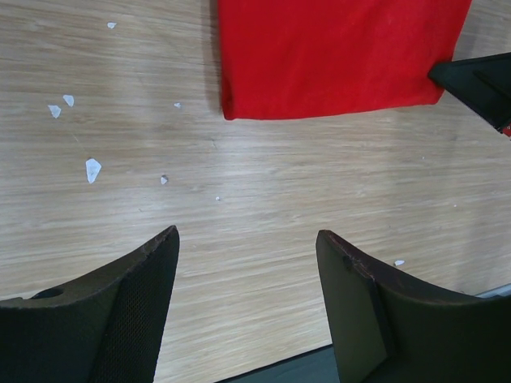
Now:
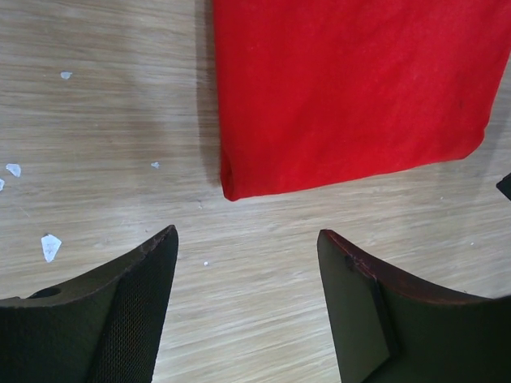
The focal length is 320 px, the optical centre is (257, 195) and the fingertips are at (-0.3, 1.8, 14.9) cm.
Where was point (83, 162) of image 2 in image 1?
[121, 98]
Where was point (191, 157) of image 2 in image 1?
[205, 101]
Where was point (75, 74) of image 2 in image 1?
[118, 24]
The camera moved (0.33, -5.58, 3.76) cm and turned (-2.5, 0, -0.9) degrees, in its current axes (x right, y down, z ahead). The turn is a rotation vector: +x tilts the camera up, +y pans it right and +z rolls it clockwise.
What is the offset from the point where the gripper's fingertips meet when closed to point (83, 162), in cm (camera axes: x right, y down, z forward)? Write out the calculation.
Match in image 1: (121, 98)
Lens distortion: small
Corrected for the turn = (121, 98) rotated by (2.5, 0, 0.9) degrees = (121, 80)
Disparity in y = 80 - 162 = -82 px
Pixels from centre = 80 - 195 = -115 px
Depth = (focal length * move down - pixels from centre * move ahead) / disparity = (320 * (-5.58) - (-115) * 3.76) / (-82) = (-1785.6 - (-432.4)) / (-82) = -1353.2 / (-82) = 16.5 cm
Right of the camera = (x - centre x) * depth / focal length = (83 - 257) * 16.5 / 320 = -9.0 cm
Down from the camera = (y - centre y) * depth / focal length = (162 - 195) * 16.5 / 320 = -1.7 cm
Offset = (right, down, depth) - fingertips = (-9.0, -1.7, 16.5) - (-0.3, 1.8, 14.9) = (-8.7, -3.5, 1.6) cm
Is that point where the fingertips would close? no
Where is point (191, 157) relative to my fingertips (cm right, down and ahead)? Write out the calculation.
Match in image 1: (205, 101)
Lens distortion: small
Corrected for the turn = (205, 101) rotated by (2.5, 0, 0.9) degrees = (206, 85)
Disparity in y = 85 - 157 = -72 px
Pixels from centre = 85 - 195 = -110 px
Depth = (focal length * move down - pixels from centre * move ahead) / disparity = (320 * (-5.58) - (-110) * 3.76) / (-72) = (-1785.6 - (-413.6)) / (-72) = -1372 / (-72) = 19.1 cm
Right of the camera = (x - centre x) * depth / focal length = (191 - 257) * 19.1 / 320 = -3.9 cm
Down from the camera = (y - centre y) * depth / focal length = (157 - 195) * 19.1 / 320 = -2.3 cm
Offset = (right, down, depth) - fingertips = (-3.9, -2.3, 19.1) - (-0.3, 1.8, 14.9) = (-3.6, -4.1, 4.2) cm
Is that point where the fingertips would close? no
